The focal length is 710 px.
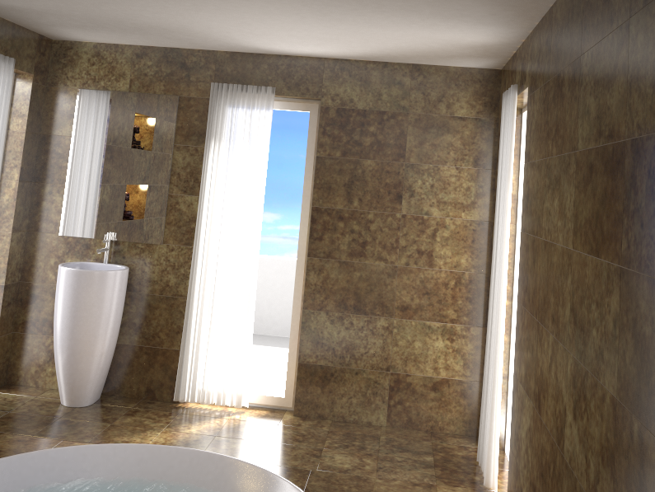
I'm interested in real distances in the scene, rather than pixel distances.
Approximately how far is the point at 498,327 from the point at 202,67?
274 centimetres

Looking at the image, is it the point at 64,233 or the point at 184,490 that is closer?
the point at 184,490

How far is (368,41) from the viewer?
431 centimetres

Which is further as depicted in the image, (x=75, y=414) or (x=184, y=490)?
(x=75, y=414)

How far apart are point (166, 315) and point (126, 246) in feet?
1.87

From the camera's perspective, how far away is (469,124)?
4.94 metres

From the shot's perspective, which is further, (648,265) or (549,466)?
(549,466)

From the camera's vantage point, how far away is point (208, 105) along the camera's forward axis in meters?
5.13

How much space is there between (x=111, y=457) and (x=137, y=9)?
2.37m

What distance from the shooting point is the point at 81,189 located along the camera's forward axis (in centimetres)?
527

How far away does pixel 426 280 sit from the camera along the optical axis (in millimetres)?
5054

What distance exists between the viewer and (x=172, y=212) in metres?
5.21

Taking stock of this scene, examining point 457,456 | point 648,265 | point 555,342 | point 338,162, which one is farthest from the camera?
point 338,162

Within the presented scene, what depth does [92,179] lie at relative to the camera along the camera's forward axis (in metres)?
5.25

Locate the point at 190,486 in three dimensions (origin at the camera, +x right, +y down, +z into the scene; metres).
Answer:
(-0.66, 1.14, 3.79)

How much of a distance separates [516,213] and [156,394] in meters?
2.78

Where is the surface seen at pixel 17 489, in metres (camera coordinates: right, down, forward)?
(-1.42, 1.08, 3.60)

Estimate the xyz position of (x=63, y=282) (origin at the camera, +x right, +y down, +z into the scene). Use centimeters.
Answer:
(-174, 22, 490)

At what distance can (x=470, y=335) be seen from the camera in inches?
199

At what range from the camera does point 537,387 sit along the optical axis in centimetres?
319

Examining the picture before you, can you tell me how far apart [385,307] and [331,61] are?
177cm

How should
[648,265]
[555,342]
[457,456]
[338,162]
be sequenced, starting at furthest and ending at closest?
[338,162] > [457,456] > [555,342] > [648,265]

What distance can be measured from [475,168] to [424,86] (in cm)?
68
